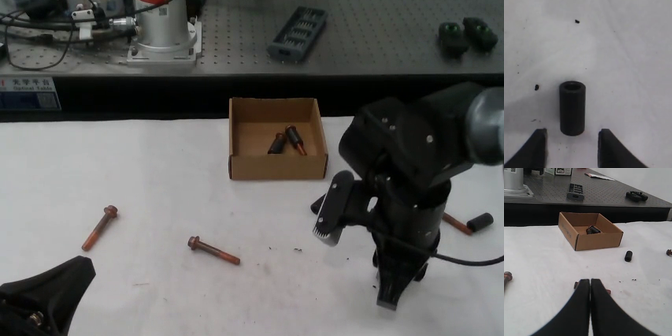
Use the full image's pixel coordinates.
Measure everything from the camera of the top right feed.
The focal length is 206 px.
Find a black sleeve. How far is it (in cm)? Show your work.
Position in the image: (573, 107)
Opposite edges: (572, 81), (572, 135)
Apparent size = 135 - 81 = 54 px
Physical size: about 4.1 cm
Distance from the camera = focal length * physical size / apparent size = 206 * 4.1 / 54 = 15.6 cm
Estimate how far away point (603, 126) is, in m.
0.178
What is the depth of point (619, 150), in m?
0.087
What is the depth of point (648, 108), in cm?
18.4
